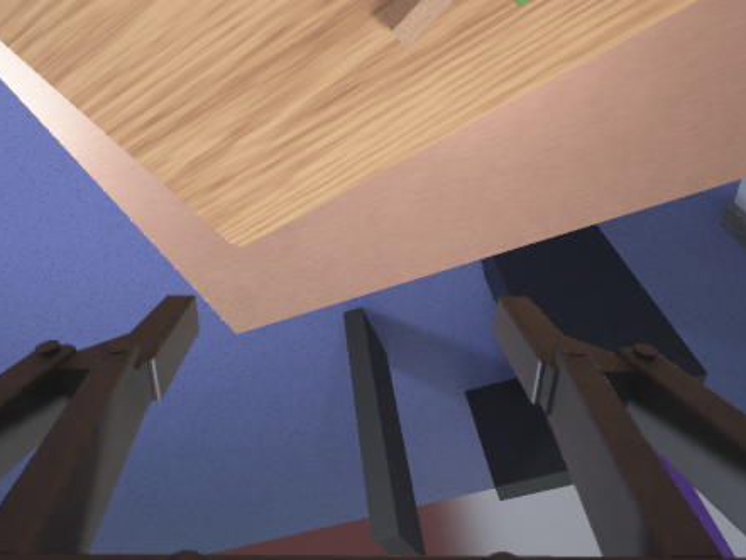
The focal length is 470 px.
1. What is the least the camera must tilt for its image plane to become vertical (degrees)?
41
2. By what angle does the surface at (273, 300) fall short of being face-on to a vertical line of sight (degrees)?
0
